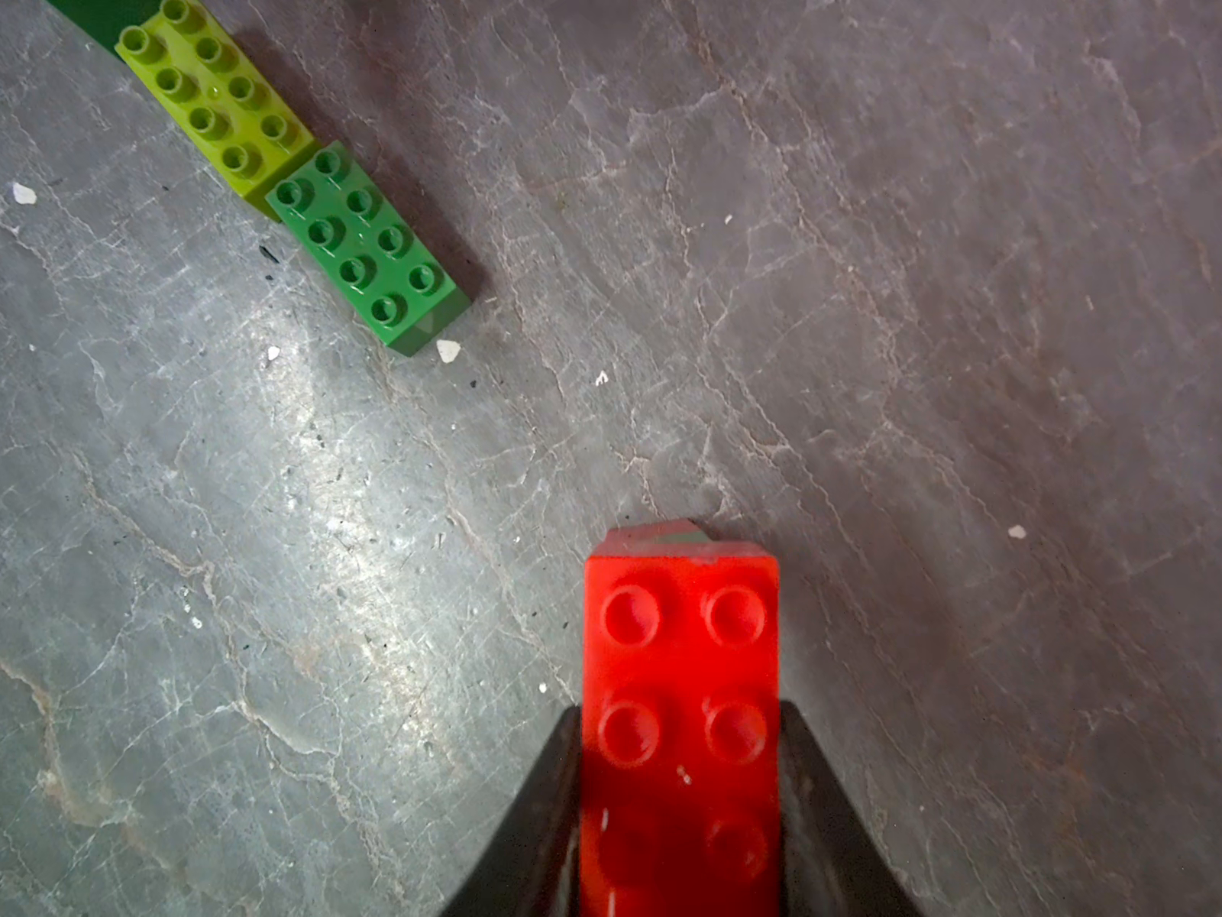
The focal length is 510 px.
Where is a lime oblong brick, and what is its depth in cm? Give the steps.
Pixel: (180, 52)
Opposite edges: (187, 134), (260, 73)
Apparent size = √((260 − 187)² + (134 − 73)²) = 95 px
Real size ≈ 3.1 cm
Distance = focal length × real size ÷ apparent size = 510 × 3.1 ÷ 95 = 16.6 cm
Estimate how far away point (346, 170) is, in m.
0.179
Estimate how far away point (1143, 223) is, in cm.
22.6
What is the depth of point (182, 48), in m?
0.177
